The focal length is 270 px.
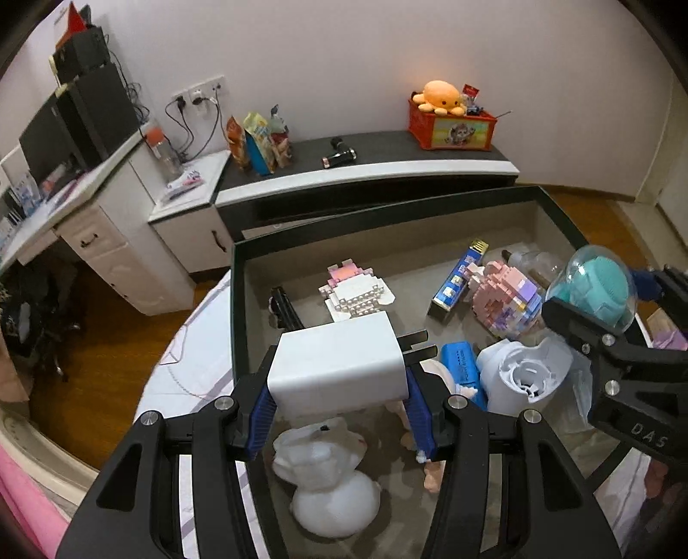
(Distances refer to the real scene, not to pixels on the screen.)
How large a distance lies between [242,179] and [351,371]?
96.5 cm

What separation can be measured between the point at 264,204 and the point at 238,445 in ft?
2.93

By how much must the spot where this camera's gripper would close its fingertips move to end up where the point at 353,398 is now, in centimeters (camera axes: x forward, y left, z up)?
(-4.3, -0.6, -0.6)

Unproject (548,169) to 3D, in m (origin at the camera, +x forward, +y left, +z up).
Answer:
(1.159, -1.325, 0.716)

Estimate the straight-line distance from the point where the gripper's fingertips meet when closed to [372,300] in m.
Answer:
0.05

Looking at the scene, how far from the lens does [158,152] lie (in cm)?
79.7

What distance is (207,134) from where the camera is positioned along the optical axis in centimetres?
91.0

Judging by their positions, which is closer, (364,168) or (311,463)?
(311,463)

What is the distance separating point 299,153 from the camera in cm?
93.9

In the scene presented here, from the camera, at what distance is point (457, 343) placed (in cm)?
16.0

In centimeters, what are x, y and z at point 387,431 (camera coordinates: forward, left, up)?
(14.4, -3.1, -9.1)

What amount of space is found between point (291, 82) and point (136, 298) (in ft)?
3.65

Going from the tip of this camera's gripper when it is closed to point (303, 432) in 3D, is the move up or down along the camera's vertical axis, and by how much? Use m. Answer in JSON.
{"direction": "down", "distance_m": 0.036}

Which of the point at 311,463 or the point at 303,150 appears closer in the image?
the point at 311,463

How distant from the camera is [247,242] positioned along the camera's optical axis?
0.566 feet

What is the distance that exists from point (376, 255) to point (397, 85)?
3.380 feet

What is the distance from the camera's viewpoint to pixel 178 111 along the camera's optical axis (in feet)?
2.56

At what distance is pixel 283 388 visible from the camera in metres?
0.08

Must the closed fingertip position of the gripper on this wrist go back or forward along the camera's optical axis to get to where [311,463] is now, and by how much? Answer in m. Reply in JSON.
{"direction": "back", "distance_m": 0.036}

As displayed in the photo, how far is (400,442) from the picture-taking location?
0.14 meters

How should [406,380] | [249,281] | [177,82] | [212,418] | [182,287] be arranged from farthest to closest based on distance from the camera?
[182,287]
[177,82]
[249,281]
[406,380]
[212,418]

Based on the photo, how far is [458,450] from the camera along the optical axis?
5.5 cm

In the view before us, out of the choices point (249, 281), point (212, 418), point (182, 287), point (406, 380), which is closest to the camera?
point (212, 418)

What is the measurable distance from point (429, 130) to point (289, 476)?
3.427 feet

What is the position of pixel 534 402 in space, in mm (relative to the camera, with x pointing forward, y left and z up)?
(97, -100, -61)

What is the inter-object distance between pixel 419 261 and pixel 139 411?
10.88 inches

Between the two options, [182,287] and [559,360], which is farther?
[182,287]
